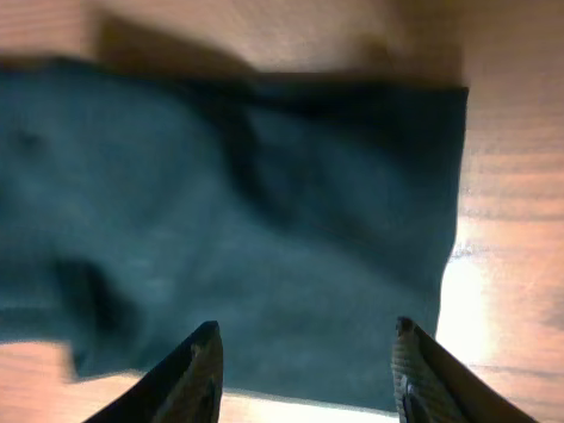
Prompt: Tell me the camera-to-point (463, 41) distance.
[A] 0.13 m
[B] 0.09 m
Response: A

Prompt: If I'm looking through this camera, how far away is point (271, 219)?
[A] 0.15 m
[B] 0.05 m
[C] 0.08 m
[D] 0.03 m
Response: A

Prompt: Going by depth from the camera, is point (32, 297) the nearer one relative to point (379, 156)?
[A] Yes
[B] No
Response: B

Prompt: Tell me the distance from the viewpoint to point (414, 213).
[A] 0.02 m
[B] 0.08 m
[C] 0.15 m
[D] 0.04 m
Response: C

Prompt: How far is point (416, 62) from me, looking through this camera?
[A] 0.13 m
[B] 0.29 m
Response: A

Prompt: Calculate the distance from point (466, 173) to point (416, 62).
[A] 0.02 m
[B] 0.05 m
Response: B

